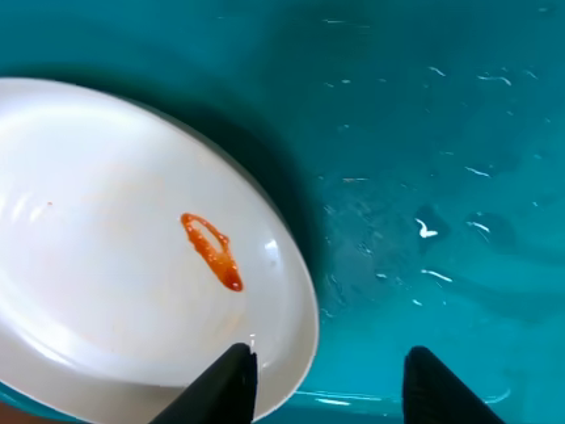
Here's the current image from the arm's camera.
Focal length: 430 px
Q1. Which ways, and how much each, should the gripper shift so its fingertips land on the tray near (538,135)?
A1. right by 74 millimeters / up by 31 millimeters / forward by 77 millimeters

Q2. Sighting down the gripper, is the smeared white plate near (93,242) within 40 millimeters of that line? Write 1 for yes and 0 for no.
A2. 0

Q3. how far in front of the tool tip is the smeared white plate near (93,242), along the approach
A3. 94 millimeters

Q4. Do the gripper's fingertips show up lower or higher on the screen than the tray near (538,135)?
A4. lower

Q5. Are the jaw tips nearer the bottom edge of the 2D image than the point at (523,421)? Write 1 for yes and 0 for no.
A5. 0

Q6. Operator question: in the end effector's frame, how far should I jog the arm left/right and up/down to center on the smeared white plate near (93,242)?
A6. left by 105 millimeters / down by 22 millimeters

